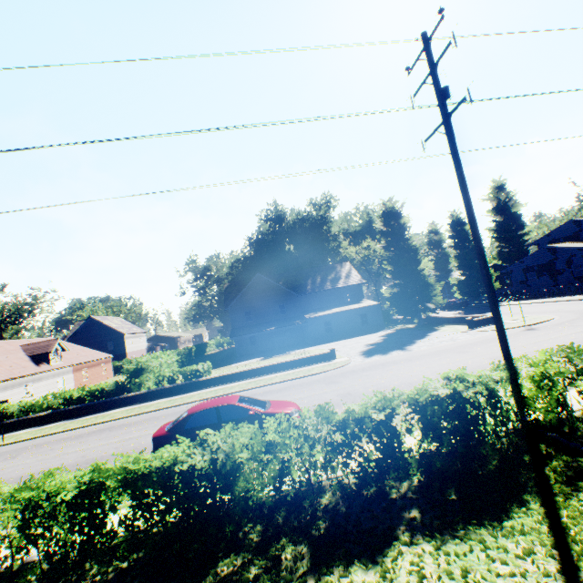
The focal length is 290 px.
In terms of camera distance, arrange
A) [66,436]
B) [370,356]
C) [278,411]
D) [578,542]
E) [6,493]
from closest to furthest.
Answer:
[578,542] < [6,493] < [278,411] < [66,436] < [370,356]

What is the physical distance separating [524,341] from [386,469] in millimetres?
15435

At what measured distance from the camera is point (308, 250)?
55562 millimetres

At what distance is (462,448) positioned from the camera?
6.25m

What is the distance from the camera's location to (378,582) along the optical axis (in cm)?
414

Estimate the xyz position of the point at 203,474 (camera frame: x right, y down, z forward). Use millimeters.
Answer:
(-1748, 3632, 5797)

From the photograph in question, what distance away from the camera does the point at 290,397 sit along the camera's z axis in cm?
1473

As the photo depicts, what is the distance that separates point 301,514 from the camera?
231 inches

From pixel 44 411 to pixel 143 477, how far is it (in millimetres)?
21819

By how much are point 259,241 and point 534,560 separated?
62650 mm

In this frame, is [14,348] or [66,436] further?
[14,348]

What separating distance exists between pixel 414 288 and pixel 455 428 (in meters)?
31.8

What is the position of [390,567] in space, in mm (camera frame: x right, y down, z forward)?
(1477, 4117, 4355)

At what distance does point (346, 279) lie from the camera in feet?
149

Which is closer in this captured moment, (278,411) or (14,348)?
(278,411)

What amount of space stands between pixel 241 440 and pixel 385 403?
10.4ft

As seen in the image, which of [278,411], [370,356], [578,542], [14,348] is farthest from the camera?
[14,348]

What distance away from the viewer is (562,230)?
4569 cm

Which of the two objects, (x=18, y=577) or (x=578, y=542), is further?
(x=18, y=577)

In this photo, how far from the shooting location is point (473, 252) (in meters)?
47.3

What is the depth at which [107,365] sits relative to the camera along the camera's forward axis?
152ft

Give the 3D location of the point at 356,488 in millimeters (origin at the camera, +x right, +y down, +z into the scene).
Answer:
(1378, 4173, 6168)

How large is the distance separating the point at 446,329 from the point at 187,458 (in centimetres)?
2726
